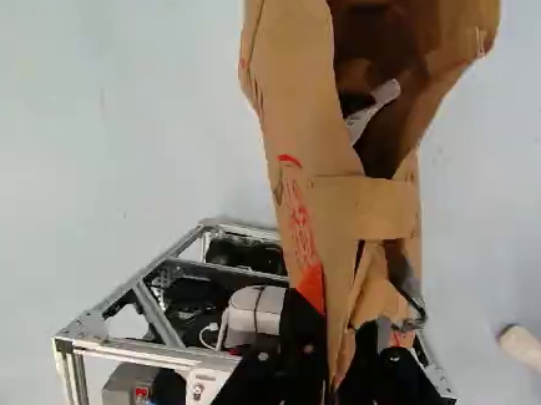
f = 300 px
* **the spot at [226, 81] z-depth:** 86 centimeters
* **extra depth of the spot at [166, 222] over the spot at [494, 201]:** 21 centimeters
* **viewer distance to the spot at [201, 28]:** 84 centimeters
